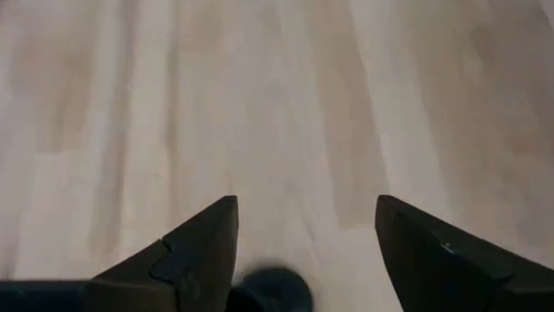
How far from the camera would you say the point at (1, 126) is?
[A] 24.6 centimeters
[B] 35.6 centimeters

B

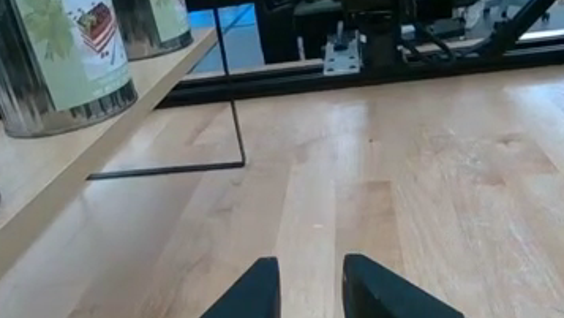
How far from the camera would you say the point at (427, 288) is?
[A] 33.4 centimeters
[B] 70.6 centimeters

A

